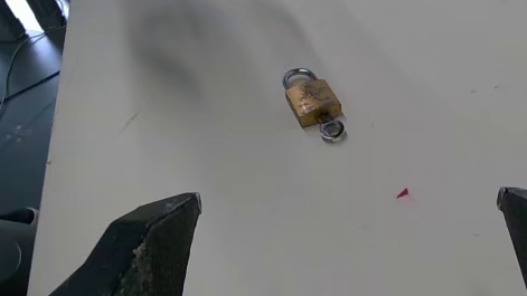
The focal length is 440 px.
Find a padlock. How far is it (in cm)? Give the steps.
Location: (314, 104)
Edge pixels: (291, 106), (327, 86)
Size in pixels = √((327 - 291)² + (106 - 86)²) = 41 px
True size ≈ 2.3 cm
Distance = focal length · true size / size in pixels = 440 · 2.3 / 41 = 24.7 cm
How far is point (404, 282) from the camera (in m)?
0.168
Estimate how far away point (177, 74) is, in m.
0.268
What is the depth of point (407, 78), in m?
0.247
